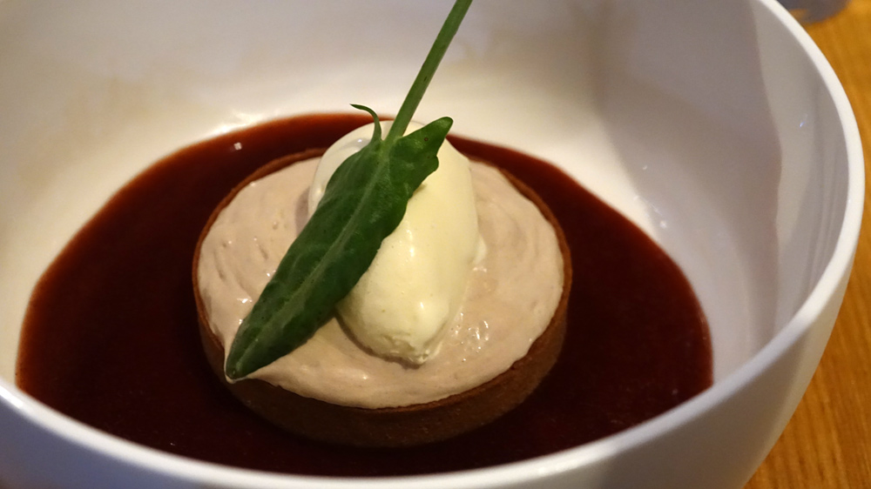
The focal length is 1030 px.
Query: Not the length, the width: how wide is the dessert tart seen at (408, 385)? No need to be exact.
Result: 76 mm
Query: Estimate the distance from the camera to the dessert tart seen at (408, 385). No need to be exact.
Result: 215 mm
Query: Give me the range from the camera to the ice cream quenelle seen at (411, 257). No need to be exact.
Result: 211 mm
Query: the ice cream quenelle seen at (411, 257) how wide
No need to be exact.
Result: 37 mm
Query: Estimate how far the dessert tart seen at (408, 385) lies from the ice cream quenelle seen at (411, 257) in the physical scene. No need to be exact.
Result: 27 mm
